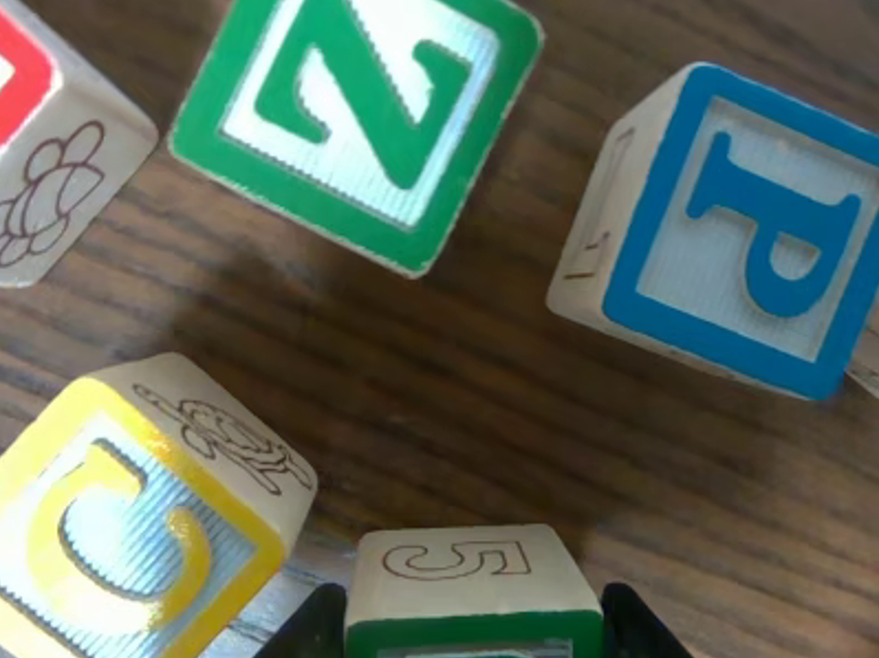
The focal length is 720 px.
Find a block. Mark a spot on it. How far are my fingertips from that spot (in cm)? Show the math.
Where the fingertips would meet: pixel (453, 628), depth ≈ 9.5 cm
Block: pixel (120, 531), depth ≈ 7.6 cm
Forward = object depth - fingertip depth = 7.6 - 9.5 = -1.9 cm
Right of the fingertips ≈ -3.6 cm
Down from the fingertips ≈ -1.7 cm
Distance = sqrt(forward^2 + right^2 + down^2) = sqrt((-1.9)^2 + (-3.6)^2 + (-1.7)^2) = 4.4 cm
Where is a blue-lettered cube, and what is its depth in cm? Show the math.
Position in the image: (752, 196)
Opposite edges: (683, 360), (790, 97)
Size in pixels = sqrt((790 - 683)^2 + (360 - 97)^2) = 284 px
Real size ≈ 3.1 cm
Distance = focal length * real size / size in pixels = 720 * 3.1 / 284 = 7.9 cm
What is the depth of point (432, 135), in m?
0.07
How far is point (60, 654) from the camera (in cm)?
7.7
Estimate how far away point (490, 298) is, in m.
0.11
